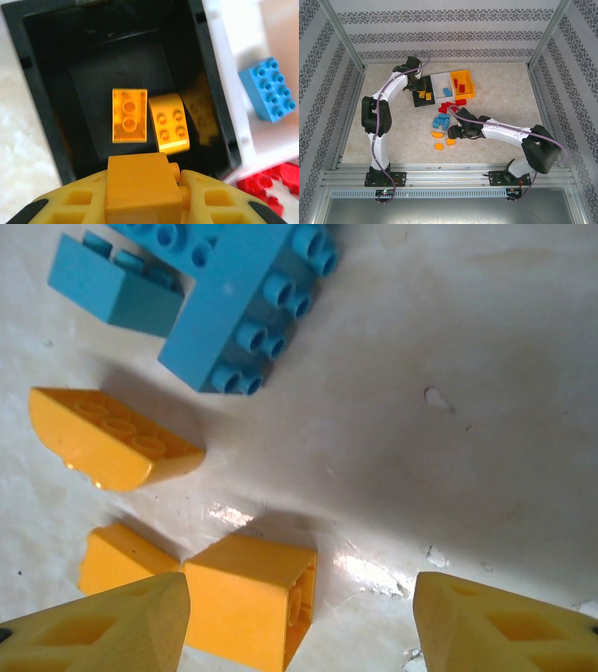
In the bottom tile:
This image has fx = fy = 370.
Q: Along the gripper's pointing direction, how far is the fingertip plane from the yellow-orange block at 248,602?
A: about 17 millimetres
Q: To point directly at the yellow-orange block at 248,602, which way does the arm need to shift in the wrist camera view, upward or downward?
A: down
Q: Compute the lateral displacement of the yellow-orange block at 248,602 from the center of the fingertips.
A: left: 17 millimetres
